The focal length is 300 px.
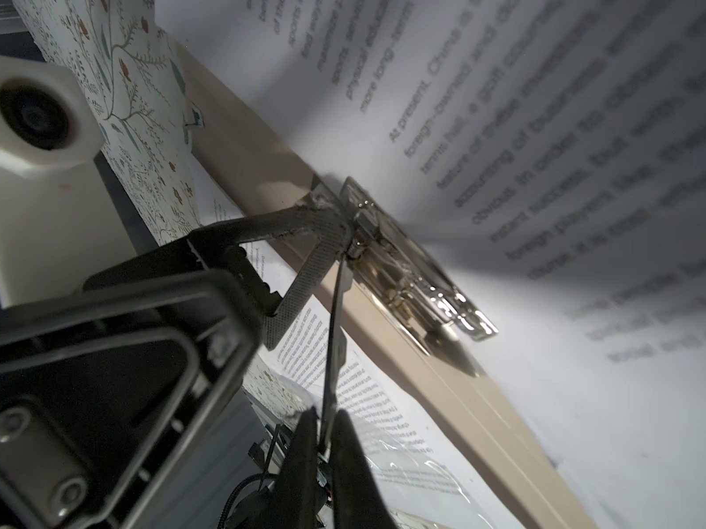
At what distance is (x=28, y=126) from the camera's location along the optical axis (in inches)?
3.63

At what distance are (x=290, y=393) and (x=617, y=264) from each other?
1.155 feet

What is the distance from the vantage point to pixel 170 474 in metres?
0.07

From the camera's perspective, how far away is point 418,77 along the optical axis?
7.7 cm

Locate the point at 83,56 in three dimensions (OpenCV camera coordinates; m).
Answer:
(-0.274, -0.199, 0.273)

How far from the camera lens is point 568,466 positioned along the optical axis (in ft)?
0.36

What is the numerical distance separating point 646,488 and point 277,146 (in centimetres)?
16.4

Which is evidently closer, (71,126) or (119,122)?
(71,126)

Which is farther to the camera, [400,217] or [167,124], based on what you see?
[167,124]

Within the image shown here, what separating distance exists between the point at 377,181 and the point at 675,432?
0.322 ft

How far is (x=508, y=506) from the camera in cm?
14.9

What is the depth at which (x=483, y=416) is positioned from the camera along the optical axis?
0.13 meters

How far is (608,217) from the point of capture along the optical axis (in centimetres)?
7.0

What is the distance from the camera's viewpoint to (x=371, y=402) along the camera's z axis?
0.660 feet

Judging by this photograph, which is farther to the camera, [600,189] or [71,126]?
[71,126]

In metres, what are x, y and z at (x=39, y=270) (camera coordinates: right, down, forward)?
(-0.114, 0.002, 0.097)

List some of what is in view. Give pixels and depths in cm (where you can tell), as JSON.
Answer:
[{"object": "metal clip", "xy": [412, 274], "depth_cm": 11.3}, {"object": "thin dark lever", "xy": [336, 321]}]

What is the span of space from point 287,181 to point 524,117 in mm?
99
